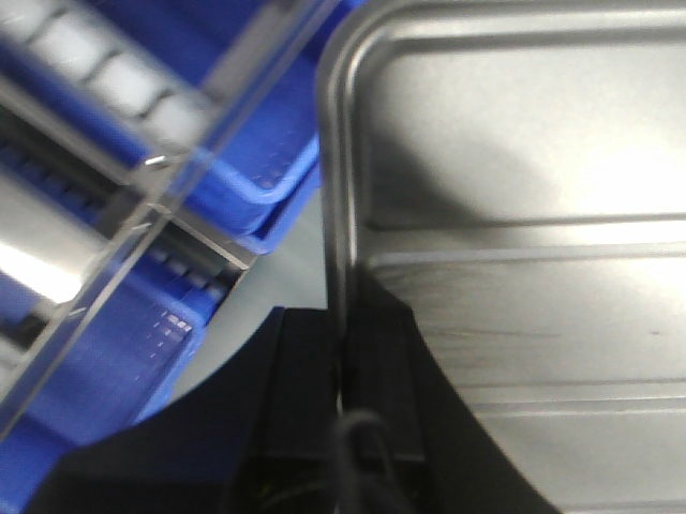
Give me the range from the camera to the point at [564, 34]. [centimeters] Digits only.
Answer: 9.9
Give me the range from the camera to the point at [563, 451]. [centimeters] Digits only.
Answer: 14.4
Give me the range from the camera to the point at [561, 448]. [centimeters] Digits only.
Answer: 14.4
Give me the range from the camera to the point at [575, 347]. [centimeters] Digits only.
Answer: 12.7
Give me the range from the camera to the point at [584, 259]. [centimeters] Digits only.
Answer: 11.9
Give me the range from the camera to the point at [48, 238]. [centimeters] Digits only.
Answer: 27.6
